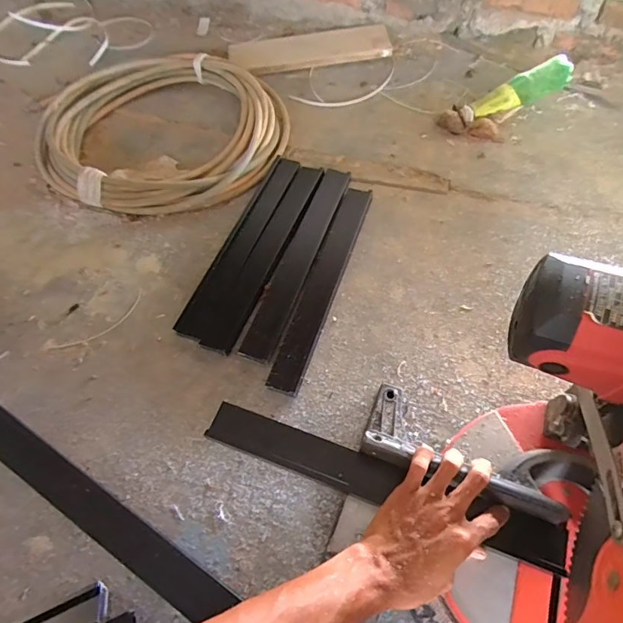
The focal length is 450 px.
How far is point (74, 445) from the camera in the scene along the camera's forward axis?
59.4 centimetres

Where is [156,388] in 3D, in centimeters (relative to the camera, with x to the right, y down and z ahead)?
(-21.7, 10.9, 63.3)

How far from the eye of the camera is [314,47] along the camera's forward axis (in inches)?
37.98

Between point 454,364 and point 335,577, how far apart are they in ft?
1.14

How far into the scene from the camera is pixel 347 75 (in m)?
0.94

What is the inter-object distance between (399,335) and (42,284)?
1.924ft

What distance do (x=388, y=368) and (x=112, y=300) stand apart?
0.44 meters

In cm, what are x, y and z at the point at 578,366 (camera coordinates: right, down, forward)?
(22.0, 4.6, 36.0)

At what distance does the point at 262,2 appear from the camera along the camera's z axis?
3.375 feet

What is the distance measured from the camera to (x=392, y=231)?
0.74 m

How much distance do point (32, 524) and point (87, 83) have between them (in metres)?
0.76

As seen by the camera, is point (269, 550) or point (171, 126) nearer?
point (269, 550)

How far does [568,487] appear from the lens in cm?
46.5

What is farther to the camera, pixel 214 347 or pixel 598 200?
pixel 598 200

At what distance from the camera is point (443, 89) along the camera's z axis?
90.3 centimetres

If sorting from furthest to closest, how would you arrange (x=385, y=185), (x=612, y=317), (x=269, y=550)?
(x=385, y=185), (x=269, y=550), (x=612, y=317)

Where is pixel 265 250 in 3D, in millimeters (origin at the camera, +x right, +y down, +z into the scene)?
(-74, -99, 725)

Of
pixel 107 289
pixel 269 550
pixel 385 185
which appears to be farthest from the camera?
pixel 385 185

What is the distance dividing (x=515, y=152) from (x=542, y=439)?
1.796 ft

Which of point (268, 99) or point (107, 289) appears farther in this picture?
point (268, 99)

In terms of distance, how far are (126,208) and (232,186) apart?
0.602ft

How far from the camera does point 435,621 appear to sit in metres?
0.43

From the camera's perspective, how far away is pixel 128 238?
762 mm
